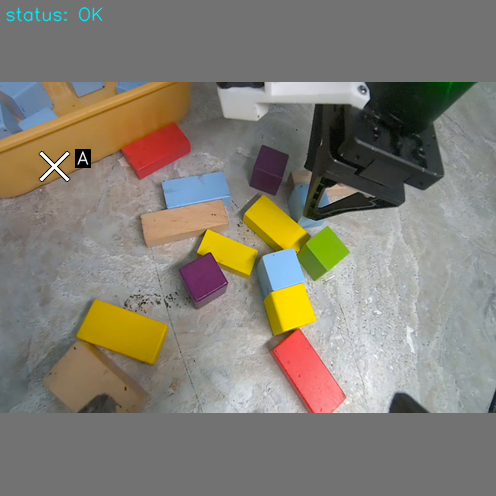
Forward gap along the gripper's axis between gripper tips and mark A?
~17.7 centimetres
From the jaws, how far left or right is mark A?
left by 16.8 centimetres
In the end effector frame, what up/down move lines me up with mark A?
up by 3.9 centimetres
